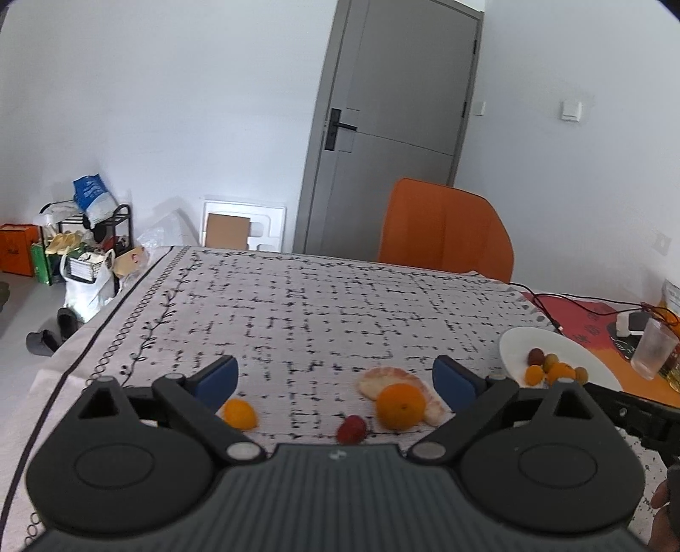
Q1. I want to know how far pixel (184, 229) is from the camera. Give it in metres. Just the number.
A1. 1.52

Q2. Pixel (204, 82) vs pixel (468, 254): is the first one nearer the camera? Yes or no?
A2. no

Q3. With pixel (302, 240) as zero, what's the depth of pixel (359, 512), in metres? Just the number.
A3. -1.75

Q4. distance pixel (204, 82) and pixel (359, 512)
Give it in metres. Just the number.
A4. 1.83

